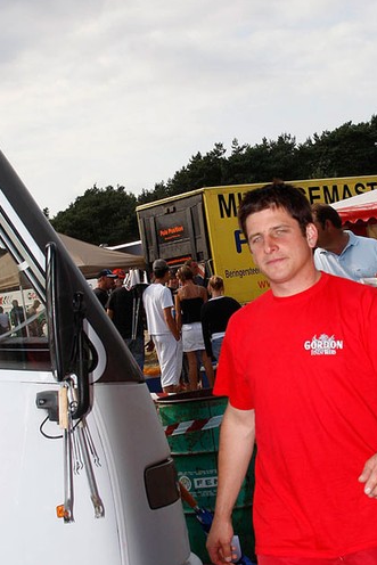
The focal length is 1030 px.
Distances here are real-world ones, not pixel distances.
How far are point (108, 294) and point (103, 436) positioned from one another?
564 inches

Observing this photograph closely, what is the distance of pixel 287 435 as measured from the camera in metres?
3.00

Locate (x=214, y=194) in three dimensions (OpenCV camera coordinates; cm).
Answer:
(61, -205, 2403)

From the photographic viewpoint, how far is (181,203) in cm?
2527

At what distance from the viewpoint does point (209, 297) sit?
18376 millimetres

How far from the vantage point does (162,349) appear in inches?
564

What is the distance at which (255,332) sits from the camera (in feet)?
10.3

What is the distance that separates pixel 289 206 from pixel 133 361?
3.23ft

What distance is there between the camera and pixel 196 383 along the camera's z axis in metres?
15.4

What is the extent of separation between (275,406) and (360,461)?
297mm

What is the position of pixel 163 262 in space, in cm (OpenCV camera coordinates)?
(-35, -28, 1435)

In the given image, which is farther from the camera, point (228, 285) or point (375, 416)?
point (228, 285)

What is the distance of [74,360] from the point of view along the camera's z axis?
11.1 feet

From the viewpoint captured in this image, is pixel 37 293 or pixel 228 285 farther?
pixel 228 285

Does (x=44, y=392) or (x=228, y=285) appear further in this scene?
(x=228, y=285)

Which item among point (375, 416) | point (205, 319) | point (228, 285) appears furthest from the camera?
point (228, 285)

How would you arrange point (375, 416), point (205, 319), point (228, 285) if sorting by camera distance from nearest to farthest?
point (375, 416) < point (205, 319) < point (228, 285)

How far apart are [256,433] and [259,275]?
2139cm

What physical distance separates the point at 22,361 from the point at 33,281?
28cm

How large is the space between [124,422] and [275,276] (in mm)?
875

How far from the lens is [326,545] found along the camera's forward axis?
9.64ft

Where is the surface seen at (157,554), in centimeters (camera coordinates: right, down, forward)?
(-11, 96, 362)

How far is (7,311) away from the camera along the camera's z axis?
3.50 meters
